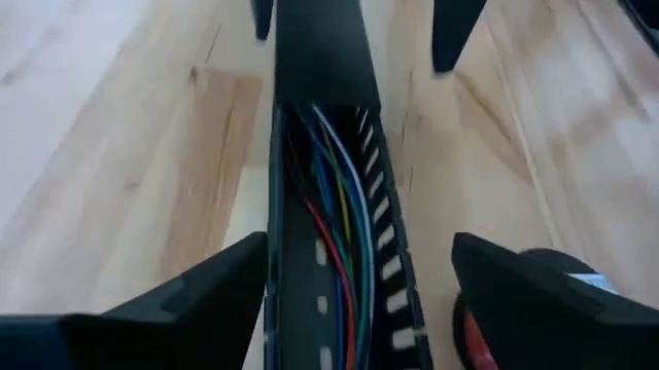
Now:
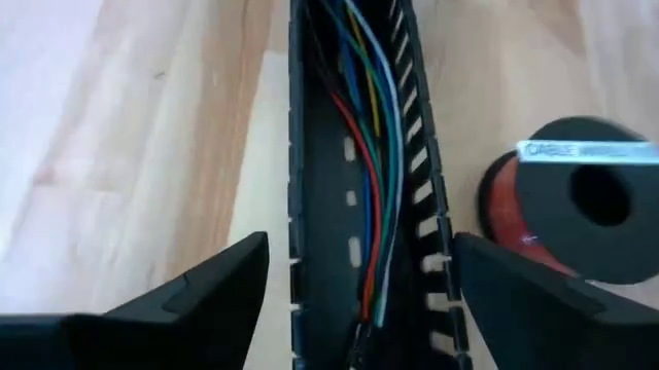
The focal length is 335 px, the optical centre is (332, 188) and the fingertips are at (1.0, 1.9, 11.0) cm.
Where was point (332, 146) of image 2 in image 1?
[304, 251]
